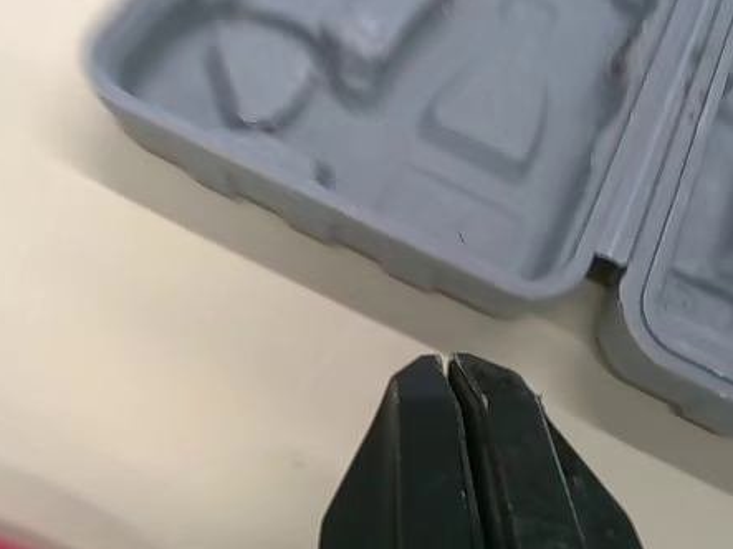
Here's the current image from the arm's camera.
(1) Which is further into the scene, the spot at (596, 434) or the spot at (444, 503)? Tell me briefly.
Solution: The spot at (596, 434) is deeper.
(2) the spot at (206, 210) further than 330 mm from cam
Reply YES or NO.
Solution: NO
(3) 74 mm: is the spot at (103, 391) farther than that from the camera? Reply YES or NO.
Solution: YES
